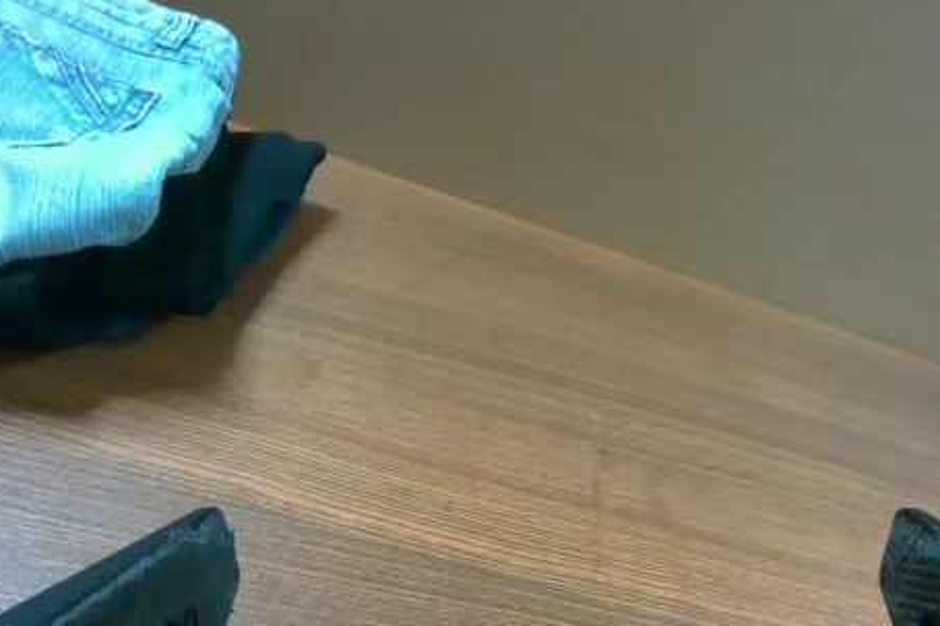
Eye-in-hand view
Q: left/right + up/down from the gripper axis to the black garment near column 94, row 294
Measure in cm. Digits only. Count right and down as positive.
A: [-20.2, 4.9]
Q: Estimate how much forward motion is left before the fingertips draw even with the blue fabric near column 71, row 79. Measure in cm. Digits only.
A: 29.5
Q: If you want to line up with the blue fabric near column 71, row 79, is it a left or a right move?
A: left
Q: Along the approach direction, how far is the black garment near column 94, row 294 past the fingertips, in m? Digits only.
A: 0.187
